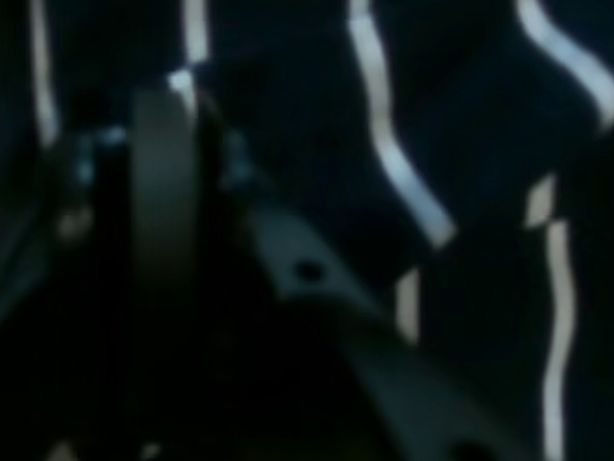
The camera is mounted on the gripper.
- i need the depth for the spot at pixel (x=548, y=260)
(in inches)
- 6.0 inches.
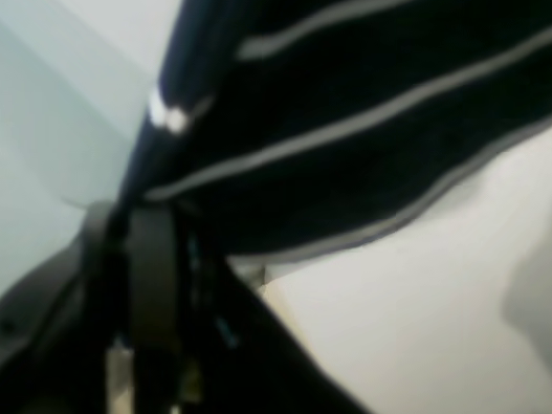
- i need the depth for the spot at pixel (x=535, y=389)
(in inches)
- 12.7 inches.
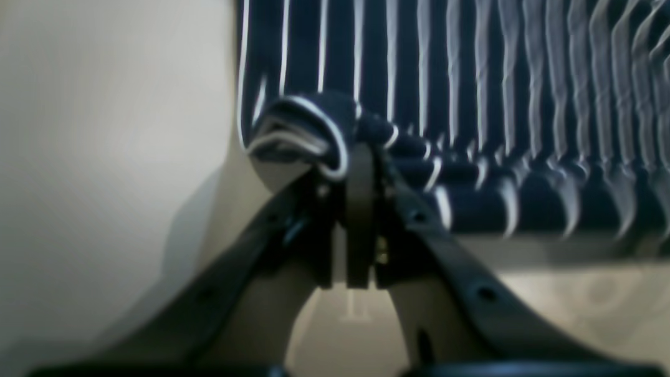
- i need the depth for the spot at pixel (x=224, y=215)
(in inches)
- 7.8 inches.
